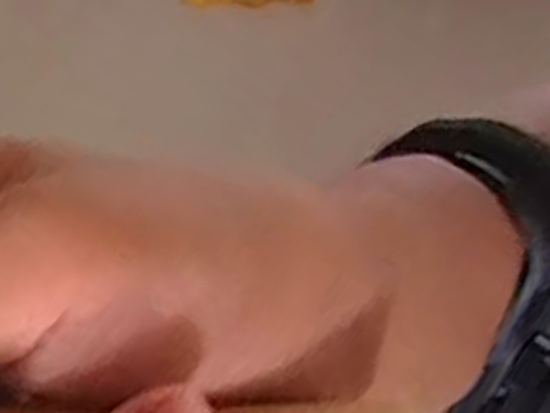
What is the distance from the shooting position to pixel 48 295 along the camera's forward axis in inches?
5.91

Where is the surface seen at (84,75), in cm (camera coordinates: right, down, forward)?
(-9.2, -6.3, 54.7)

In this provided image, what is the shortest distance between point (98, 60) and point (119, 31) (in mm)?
23

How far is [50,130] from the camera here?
1.877 ft

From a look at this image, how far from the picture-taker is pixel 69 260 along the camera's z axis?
151 mm

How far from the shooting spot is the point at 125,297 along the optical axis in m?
0.152

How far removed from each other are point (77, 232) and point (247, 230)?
0.088ft

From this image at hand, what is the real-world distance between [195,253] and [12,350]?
28 mm

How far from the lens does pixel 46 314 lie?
0.494ft

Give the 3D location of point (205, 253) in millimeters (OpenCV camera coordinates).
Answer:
(-10, 7, 161)

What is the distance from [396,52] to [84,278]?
526 mm

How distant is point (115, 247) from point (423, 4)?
486 mm

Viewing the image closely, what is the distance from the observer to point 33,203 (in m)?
0.155

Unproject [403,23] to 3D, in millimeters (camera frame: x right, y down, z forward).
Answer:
(72, -102, 635)

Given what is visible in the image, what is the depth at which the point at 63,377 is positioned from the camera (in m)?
0.154

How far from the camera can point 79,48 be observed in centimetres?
53.7

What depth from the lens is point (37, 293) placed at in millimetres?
150
